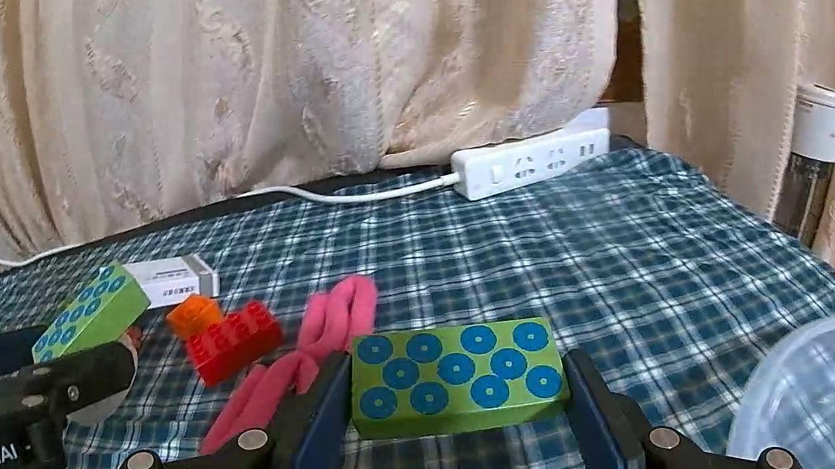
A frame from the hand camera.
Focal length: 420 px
[request] the white power strip @ (487, 171) how wide
[inches] Round it. Don't use digits.
[reply] Two inches.
